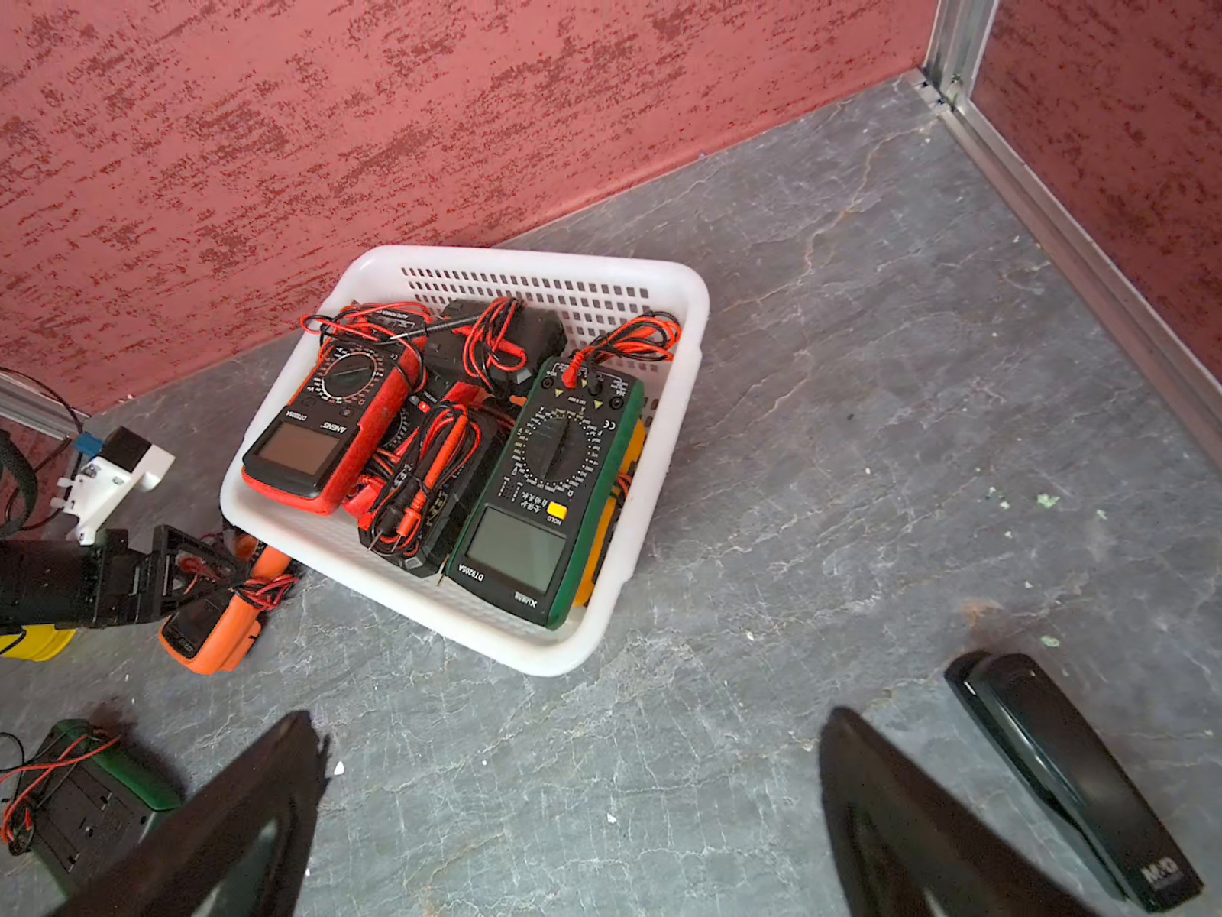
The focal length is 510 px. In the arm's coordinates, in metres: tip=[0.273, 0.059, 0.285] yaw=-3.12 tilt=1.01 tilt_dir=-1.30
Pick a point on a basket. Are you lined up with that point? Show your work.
Basket: pixel (518, 260)
Where the gripper would land if lowered vertically: (720, 753)
Offset right in the image ≈ -0.102 m
Offset up in the image ≈ 0.321 m
Image right, in the arm's axes = (cos(yaw), sin(yaw)) = (cos(-3.12), sin(-3.12)) = (-1.000, -0.022)
Image up, in the arm's axes = (-sin(yaw), cos(yaw)) = (0.022, -1.000)
Move = offset right × image right + offset up × image up = -0.102 × (-1.000, -0.022) + 0.321 × (0.022, -1.000) = (0.109, -0.319) m
New position = tip + move = (0.273, 0.059) + (0.109, -0.319) = (0.382, -0.260) m
Distance to move = √(0.109² + (-0.319)²) = 0.337 m
Lined up (within 0.02 m)? 0.337 ≥ 0.02, so no
